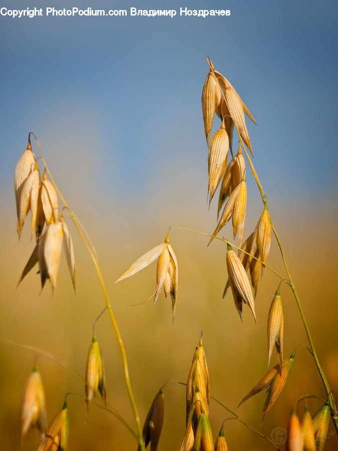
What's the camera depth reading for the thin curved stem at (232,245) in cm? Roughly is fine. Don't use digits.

Sixteen centimetres

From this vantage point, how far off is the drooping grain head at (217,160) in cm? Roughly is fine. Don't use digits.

Seventeen centimetres

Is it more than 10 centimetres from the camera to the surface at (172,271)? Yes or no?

Yes

